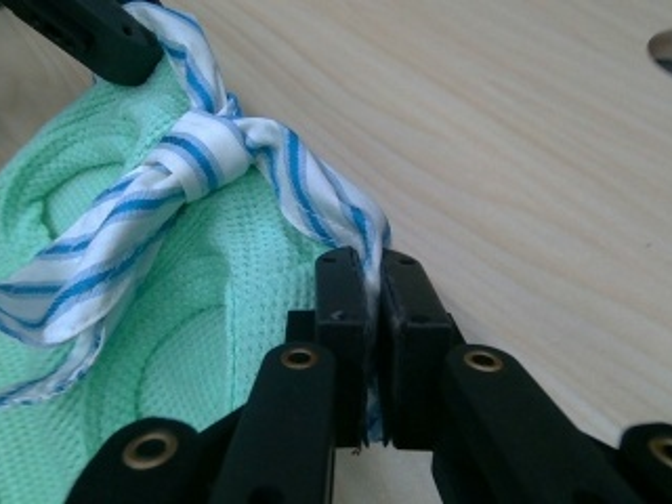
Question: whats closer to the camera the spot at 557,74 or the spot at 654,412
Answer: The spot at 654,412 is closer to the camera.

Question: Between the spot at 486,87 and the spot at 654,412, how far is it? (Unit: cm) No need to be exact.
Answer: It comes to 15 centimeters.

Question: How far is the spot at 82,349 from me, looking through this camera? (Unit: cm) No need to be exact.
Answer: I'd estimate 11 centimeters.

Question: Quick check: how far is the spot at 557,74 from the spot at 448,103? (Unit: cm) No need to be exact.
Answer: 6 centimeters or so.

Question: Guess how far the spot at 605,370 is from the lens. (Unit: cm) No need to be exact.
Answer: About 15 centimeters from the camera.

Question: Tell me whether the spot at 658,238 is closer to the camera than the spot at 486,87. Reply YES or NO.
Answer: YES

